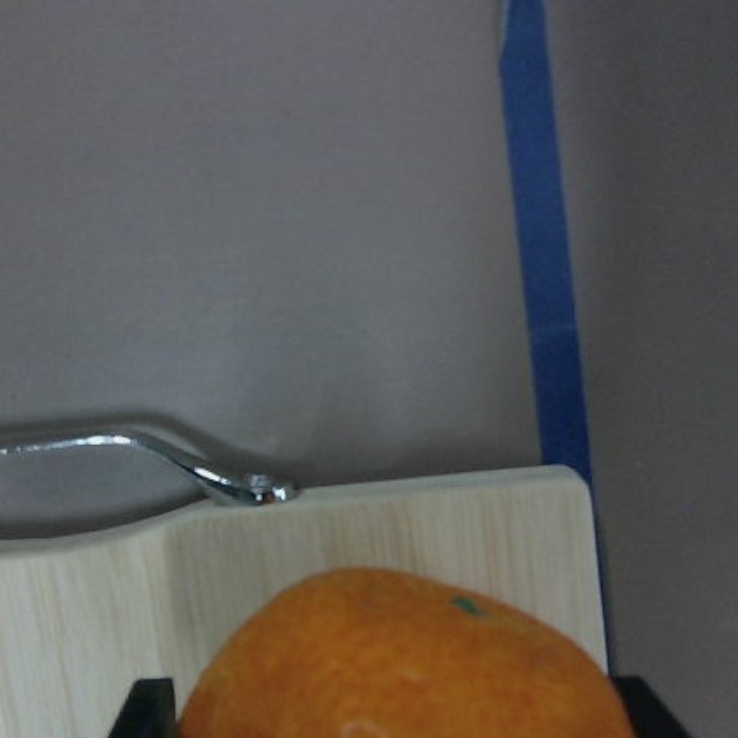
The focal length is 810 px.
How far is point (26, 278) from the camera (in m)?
0.177
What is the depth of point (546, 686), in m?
0.122
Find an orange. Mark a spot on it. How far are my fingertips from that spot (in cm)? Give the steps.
Where the fingertips would meet: pixel (381, 708), depth ≈ 16.0 cm
Orange: pixel (381, 702), depth ≈ 11.8 cm
Forward = object depth - fingertip depth = 11.8 - 16.0 = -4.2 cm
Right of the fingertips ≈ -0.3 cm
Down from the fingertips ≈ -1.6 cm
Straight-line distance = sqrt(forward^2 + right^2 + down^2) = sqrt((-4.2)^2 + (-0.3)^2 + (-1.6)^2) = 4.5 cm
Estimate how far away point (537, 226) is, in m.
0.162
